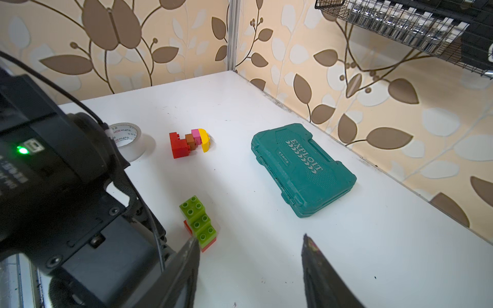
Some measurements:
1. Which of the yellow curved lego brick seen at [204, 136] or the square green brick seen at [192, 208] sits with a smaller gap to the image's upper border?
the yellow curved lego brick
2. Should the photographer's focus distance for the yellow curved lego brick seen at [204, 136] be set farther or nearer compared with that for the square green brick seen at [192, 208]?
farther
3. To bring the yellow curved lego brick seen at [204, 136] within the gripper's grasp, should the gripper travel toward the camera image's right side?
no
